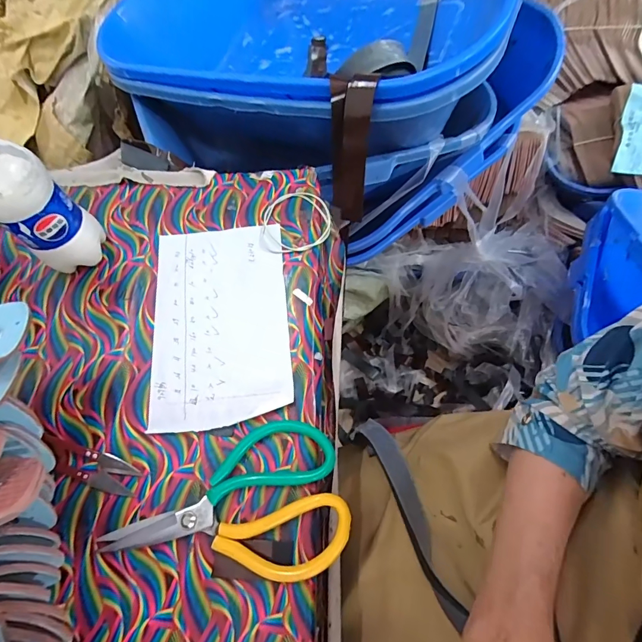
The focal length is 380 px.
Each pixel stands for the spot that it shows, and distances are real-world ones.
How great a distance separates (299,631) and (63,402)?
0.875 feet

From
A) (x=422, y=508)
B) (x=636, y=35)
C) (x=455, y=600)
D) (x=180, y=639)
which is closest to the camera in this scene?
(x=180, y=639)

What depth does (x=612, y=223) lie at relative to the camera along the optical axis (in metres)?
0.731

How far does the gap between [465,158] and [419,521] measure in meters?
0.497

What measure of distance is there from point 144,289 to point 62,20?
620 mm

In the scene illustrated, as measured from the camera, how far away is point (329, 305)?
44.6 centimetres

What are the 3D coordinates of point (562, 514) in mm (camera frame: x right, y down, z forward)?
(177, 142, 282)

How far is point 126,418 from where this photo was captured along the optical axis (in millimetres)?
334

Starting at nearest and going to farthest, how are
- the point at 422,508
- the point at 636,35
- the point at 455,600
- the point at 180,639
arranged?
the point at 180,639
the point at 455,600
the point at 422,508
the point at 636,35

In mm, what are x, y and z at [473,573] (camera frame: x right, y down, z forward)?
(151, 250, 381)

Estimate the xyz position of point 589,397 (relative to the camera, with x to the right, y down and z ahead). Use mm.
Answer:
(199, 57, 284)

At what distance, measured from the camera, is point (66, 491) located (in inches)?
12.31

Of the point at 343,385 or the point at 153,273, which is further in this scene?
the point at 343,385

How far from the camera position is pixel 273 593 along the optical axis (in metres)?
0.283

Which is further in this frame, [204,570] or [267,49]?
[267,49]

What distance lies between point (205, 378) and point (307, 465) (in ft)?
0.389

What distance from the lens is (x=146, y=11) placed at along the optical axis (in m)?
0.612

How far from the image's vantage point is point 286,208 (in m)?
0.415

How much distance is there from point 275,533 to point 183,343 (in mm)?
182

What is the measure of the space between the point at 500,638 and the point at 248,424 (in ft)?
0.729

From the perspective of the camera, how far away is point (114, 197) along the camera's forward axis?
41.9cm

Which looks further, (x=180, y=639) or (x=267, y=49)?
(x=267, y=49)

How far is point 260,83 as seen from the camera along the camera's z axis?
44.8cm
